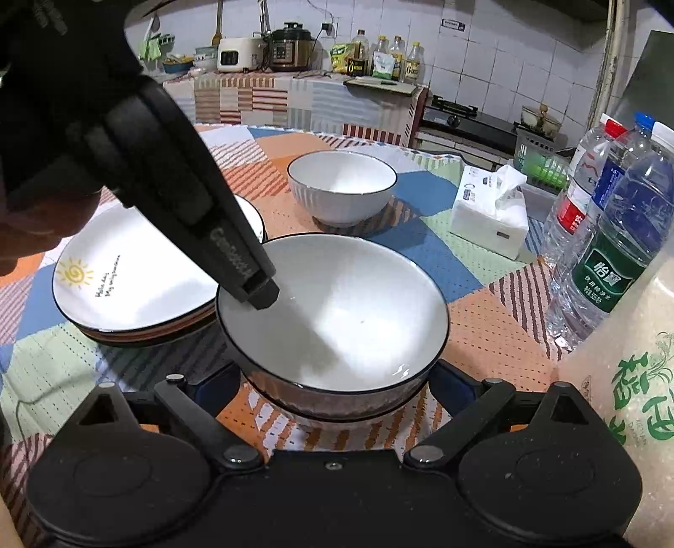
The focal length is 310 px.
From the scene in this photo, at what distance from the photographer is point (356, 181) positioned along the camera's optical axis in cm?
36.3

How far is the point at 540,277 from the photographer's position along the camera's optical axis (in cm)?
31.5

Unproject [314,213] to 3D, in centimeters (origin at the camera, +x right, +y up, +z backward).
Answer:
(-1.9, 8.4, -31.4)

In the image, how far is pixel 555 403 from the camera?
70 mm

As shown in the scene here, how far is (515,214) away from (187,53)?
7.289 ft

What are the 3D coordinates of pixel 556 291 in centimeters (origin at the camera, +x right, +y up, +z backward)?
(24.4, 0.5, -28.3)

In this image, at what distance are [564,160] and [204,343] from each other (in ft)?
1.681

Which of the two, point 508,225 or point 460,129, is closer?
point 508,225

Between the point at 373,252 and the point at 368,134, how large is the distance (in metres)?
1.190

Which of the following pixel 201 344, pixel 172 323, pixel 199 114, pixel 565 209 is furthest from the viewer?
pixel 199 114

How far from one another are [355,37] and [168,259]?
1569mm

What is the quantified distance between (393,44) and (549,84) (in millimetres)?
810

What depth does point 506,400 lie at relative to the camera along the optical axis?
0.077 metres

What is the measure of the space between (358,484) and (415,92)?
1352 mm

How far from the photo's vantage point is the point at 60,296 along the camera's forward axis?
18.4cm

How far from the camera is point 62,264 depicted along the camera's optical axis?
206mm

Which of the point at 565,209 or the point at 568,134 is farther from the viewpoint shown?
the point at 568,134

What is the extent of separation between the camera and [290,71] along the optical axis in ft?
4.115

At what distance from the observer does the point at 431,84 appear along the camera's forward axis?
1262 millimetres

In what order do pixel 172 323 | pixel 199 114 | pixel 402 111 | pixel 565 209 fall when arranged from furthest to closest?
pixel 199 114
pixel 402 111
pixel 565 209
pixel 172 323

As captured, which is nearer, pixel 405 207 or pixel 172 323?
pixel 172 323

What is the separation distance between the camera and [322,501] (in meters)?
0.046

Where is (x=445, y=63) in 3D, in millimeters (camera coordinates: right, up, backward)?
(547, 1130, -1163)
